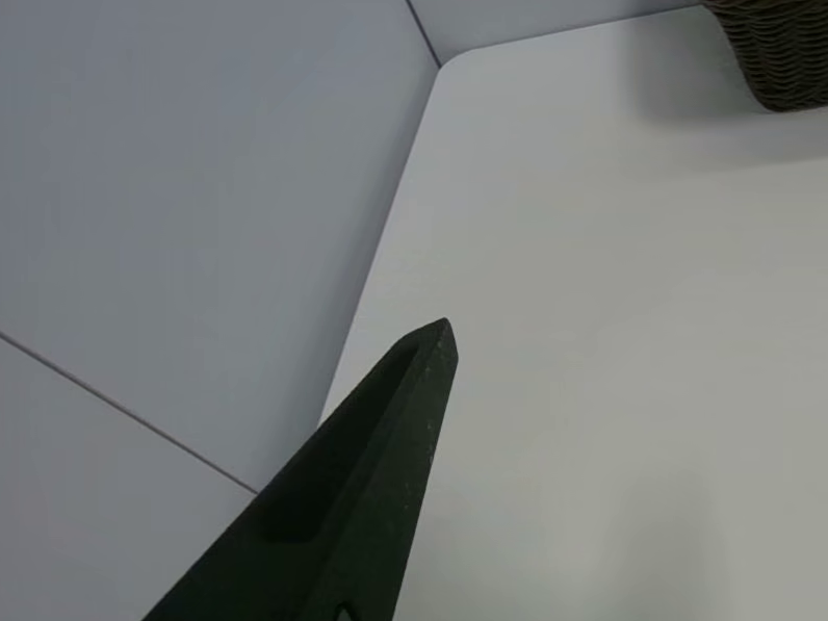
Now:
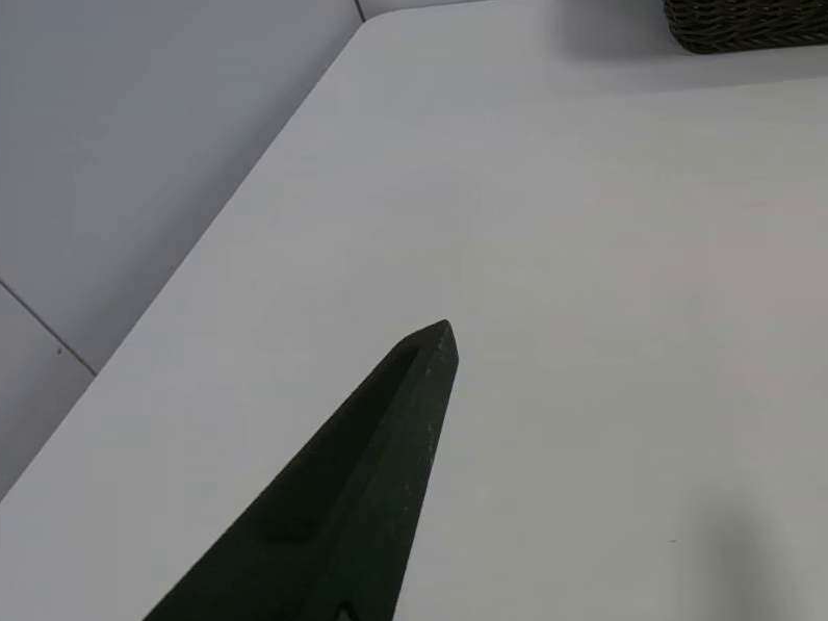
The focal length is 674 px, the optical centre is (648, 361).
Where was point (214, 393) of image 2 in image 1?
hidden
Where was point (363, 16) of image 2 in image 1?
[437, 59]
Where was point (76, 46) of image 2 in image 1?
[222, 220]
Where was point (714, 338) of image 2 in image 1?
[803, 497]
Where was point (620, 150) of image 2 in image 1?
[705, 252]
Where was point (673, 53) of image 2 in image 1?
[749, 110]
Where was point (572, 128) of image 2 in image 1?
[656, 220]
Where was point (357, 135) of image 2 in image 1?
[455, 229]
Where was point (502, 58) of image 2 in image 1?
[580, 119]
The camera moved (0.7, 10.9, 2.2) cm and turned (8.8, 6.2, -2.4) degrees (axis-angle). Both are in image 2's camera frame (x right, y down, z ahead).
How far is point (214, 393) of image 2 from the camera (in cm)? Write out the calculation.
Match in image 1: hidden, so can't triangulate
Depth ≈ 25.3 cm
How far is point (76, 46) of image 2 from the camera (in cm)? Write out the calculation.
Match in image 1: (222, 220)
Lens distortion: small
Without the rotation = (222, 220) rotated by (-8.8, -6.2, 2.4) degrees = (128, 299)
Parallax in y = 299 − 46 = 253 px
Pixels from centre = 299 − 361 = -62 px
Depth = (focal length × move down − pixels from centre × move ahead) ÷ parallax = (674 × 10.9 − (-62) × 2.2) ÷ 253 = (7346.6 − (-136.4)) ÷ 253 = 7483 ÷ 253 = 29.6 cm
